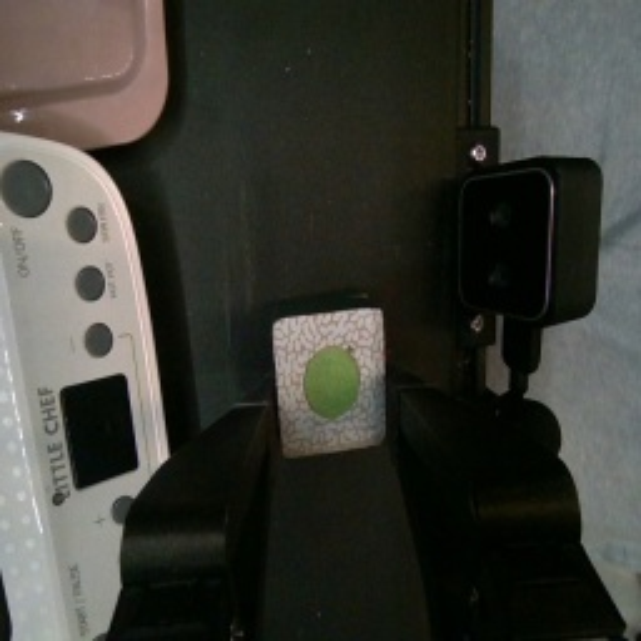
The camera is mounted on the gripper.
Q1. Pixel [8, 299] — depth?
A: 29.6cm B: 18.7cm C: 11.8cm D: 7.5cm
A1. C

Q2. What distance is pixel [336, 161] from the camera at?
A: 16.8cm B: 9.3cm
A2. A

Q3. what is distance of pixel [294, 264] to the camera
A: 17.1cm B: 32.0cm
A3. A

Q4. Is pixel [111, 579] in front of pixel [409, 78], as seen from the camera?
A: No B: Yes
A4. B

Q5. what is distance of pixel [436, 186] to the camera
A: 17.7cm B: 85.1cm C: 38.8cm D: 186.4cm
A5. A

